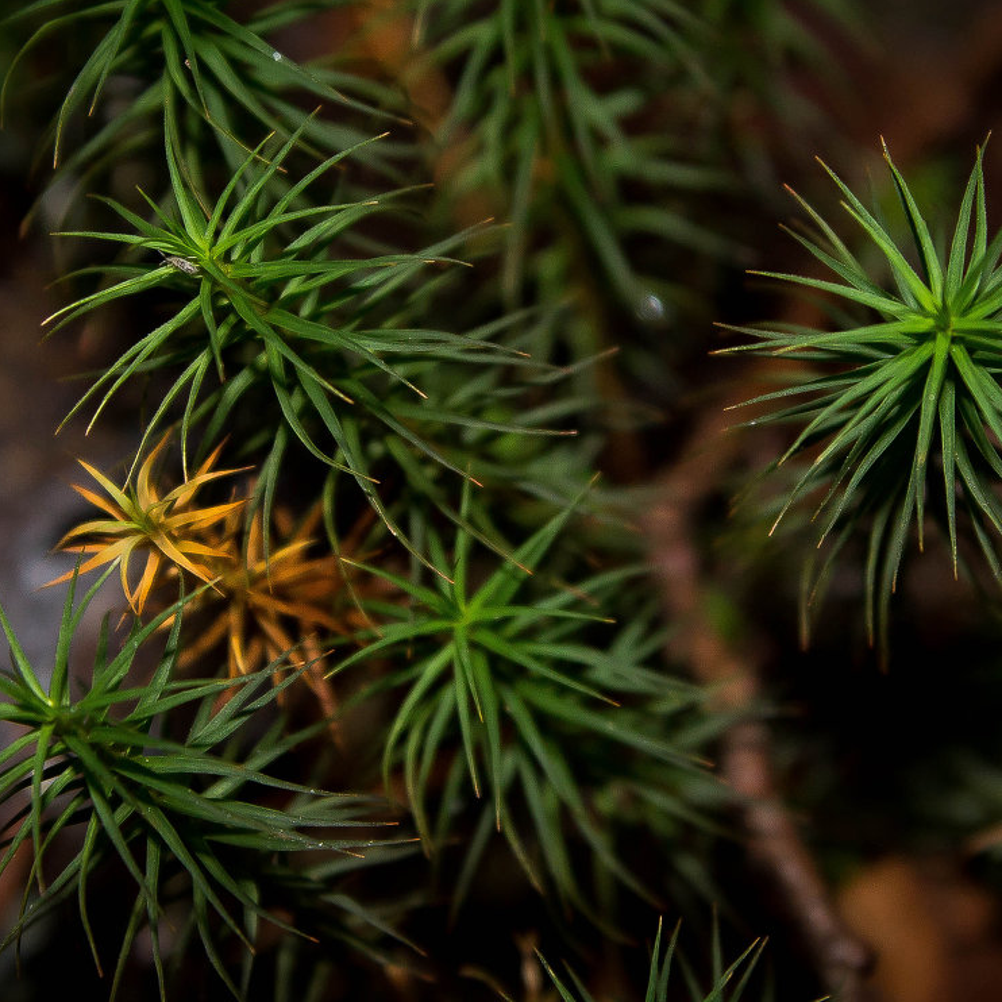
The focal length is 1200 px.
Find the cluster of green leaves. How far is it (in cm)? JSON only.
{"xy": [281, 327], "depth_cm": 4.9}
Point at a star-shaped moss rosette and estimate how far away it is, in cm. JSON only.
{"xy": [943, 384], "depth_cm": 4.9}
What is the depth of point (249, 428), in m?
0.055
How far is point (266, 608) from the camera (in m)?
0.054
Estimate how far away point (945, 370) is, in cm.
4.9
